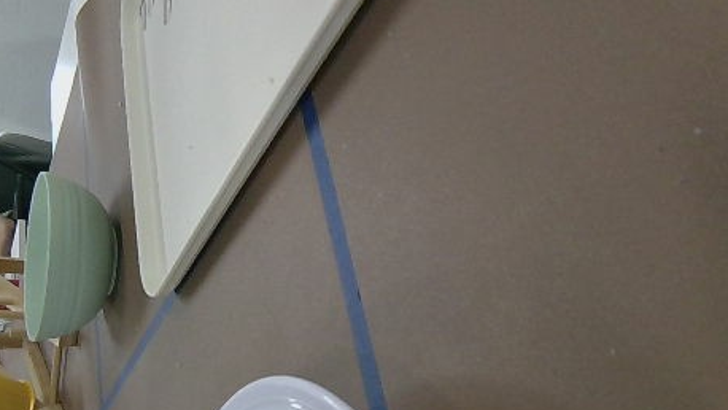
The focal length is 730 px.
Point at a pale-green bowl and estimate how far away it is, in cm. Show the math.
Position in the image: (72, 251)
Edge pixels: (70, 181), (70, 332)
Apparent size = 332 - 181 = 151 px
Real size ≈ 11.5 cm
Distance = focal length · real size / apparent size = 730 · 11.5 / 151 = 55.6 cm
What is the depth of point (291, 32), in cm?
31.0
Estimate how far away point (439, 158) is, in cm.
21.9
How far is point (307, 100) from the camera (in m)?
0.30
